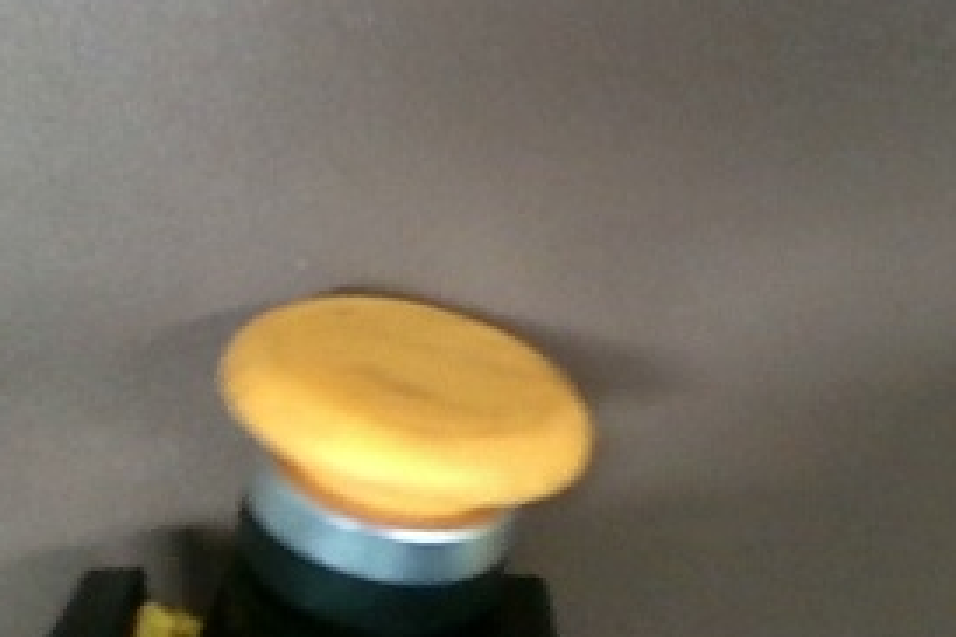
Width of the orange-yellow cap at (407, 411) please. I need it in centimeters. Around 3.8 centimeters across.
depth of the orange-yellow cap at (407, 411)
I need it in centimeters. Depth: 14.0 centimeters.
